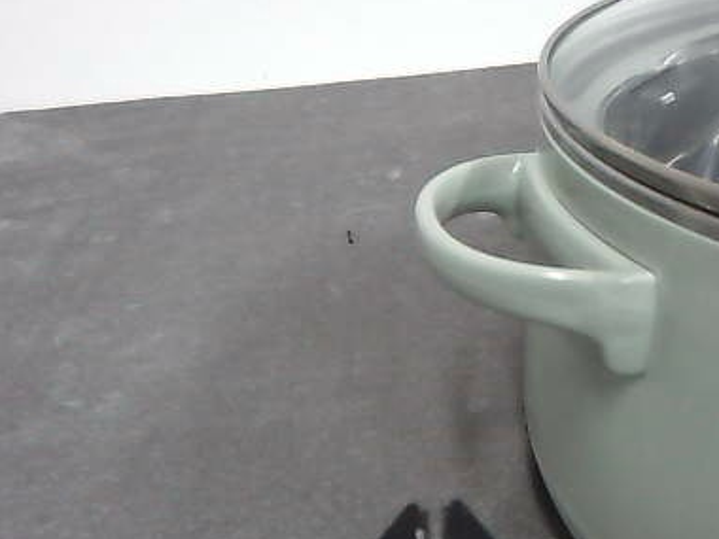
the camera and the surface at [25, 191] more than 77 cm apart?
no

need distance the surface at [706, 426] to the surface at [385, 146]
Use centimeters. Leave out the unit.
44.8

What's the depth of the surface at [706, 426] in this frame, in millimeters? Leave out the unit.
169

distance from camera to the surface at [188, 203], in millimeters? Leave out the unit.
549

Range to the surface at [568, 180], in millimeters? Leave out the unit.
198

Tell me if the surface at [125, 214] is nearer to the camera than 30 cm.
no

